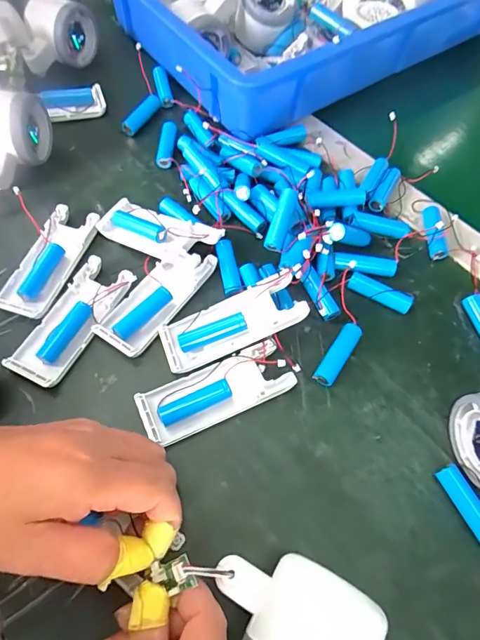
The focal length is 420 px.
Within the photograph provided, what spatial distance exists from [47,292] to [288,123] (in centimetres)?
27.7

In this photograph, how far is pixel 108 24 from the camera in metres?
0.492

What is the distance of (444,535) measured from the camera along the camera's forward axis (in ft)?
0.848

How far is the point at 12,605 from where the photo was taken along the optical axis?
23.4 cm

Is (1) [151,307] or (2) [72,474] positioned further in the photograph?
(1) [151,307]

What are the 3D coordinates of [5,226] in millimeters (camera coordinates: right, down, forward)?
(-204, -82, 365)

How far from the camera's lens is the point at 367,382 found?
12.03 inches

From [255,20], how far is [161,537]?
48.0 cm

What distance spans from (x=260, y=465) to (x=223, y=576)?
0.071m

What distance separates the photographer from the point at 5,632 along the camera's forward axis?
0.743ft

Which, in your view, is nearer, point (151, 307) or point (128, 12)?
point (151, 307)

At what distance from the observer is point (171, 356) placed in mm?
303

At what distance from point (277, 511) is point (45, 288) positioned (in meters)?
0.236

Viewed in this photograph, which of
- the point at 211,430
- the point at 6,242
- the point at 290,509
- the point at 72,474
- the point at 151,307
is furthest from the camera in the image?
the point at 6,242

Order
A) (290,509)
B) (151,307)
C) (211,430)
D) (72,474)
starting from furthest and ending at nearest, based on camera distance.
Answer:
1. (151,307)
2. (211,430)
3. (290,509)
4. (72,474)

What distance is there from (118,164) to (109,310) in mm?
162

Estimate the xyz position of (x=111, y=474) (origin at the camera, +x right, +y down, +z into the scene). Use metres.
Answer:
(-0.062, 0.074, 0.202)

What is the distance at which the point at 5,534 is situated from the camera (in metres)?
0.186

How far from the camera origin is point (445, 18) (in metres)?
0.432

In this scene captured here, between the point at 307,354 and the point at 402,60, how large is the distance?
0.354m

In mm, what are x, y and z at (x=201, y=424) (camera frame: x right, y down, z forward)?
(-26, 71, 285)

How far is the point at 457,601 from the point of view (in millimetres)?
245
